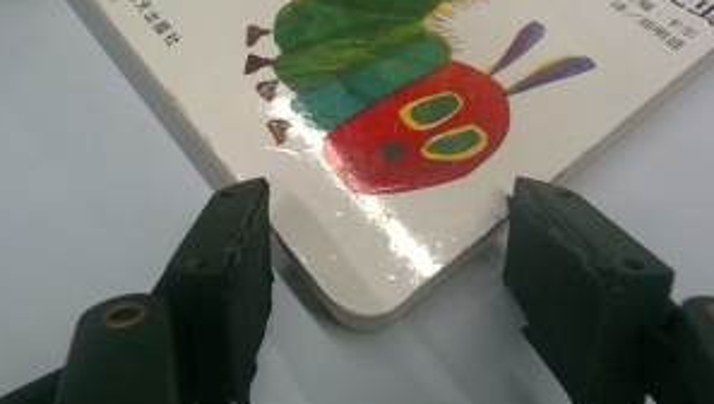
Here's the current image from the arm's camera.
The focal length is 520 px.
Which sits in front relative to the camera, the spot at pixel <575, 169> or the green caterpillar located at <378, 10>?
spot at pixel <575, 169>

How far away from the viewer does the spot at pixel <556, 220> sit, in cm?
7.9

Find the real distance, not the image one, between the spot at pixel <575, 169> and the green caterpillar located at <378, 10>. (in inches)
2.3

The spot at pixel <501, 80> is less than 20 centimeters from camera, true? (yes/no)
yes

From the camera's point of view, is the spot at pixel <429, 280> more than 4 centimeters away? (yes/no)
yes

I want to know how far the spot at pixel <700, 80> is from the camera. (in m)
0.129

